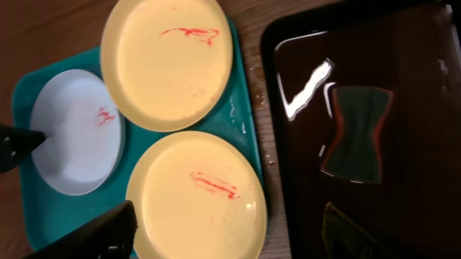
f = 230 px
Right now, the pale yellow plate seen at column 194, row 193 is 21 centimetres from the gripper tips.
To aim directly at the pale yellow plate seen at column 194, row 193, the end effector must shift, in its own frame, down.
